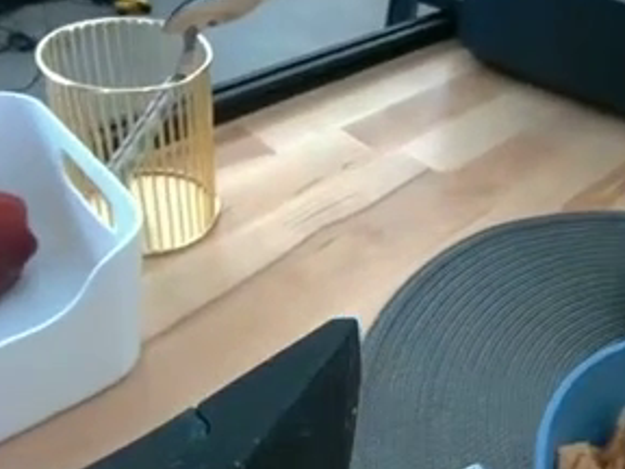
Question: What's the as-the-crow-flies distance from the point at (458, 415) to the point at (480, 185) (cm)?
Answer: 19.0 centimeters

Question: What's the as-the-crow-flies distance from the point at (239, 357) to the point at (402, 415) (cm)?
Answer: 8.4 centimeters

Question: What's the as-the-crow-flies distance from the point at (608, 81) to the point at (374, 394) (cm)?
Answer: 33.8 centimeters

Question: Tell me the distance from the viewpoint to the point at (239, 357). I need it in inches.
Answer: 13.8 inches

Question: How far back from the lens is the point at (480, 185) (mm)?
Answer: 463 millimeters

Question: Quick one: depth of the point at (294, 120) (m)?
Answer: 0.516 meters

